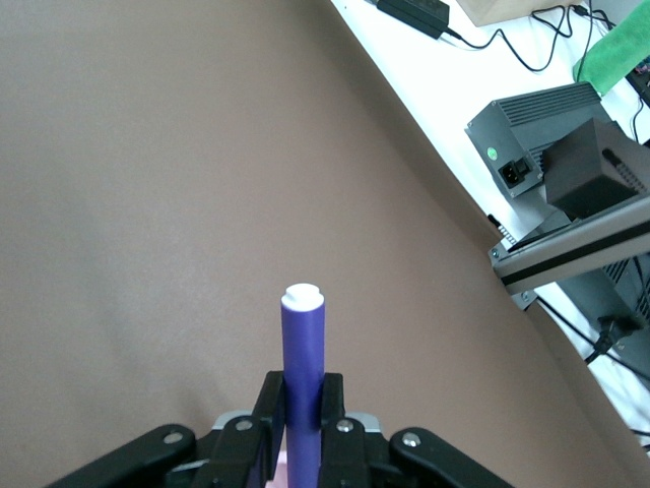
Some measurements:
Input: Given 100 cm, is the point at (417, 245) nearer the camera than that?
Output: yes
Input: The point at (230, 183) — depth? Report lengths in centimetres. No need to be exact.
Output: approx. 36 cm
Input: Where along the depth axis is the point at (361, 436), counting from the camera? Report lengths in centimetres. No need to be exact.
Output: approx. 11 cm
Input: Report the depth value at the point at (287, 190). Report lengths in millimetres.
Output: approx. 385 mm
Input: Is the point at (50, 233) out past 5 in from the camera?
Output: yes
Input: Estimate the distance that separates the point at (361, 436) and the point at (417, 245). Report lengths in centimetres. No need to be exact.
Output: approx. 32 cm
